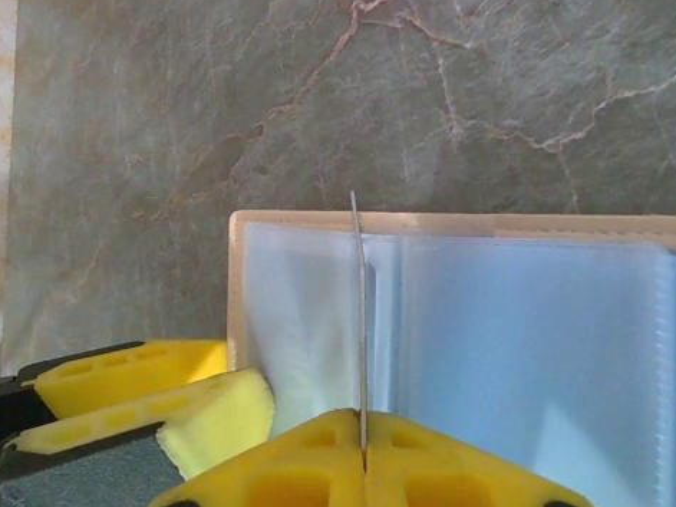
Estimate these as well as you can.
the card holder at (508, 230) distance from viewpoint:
11.6cm.
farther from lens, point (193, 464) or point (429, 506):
Point (193, 464).
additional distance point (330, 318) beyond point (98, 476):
2.2cm.
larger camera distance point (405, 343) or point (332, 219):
Point (332, 219).
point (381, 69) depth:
14.9cm.
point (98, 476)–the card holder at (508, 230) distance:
10.6cm.
